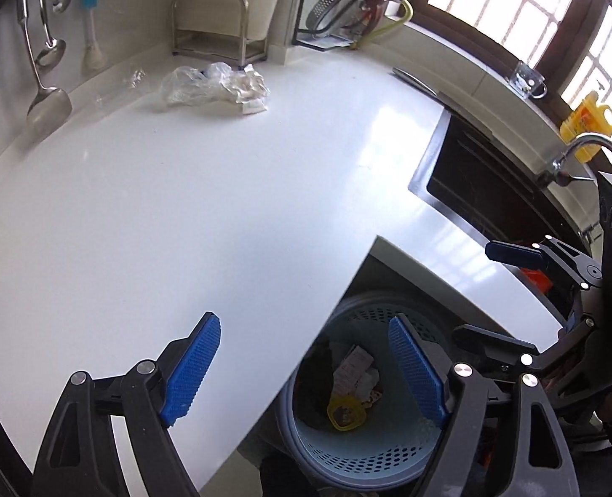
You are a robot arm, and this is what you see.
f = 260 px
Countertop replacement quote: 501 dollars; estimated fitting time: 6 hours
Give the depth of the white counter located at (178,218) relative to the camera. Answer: 235 mm
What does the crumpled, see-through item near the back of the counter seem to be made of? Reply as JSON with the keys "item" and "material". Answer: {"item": "crumpled see-through wrapping", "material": "plastic"}
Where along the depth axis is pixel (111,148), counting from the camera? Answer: 263 mm
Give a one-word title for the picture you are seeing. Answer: Kitchen
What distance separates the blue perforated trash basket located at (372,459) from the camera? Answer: 274 mm
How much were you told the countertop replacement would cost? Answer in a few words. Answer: 501 dollars
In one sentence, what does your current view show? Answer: A kitchen with a white countertop, a dark sink by a window, crumpled clear plastic on the counter, and a perforated basket with some rubbish in it below, with black gripper parts with blue pads in the foreground.
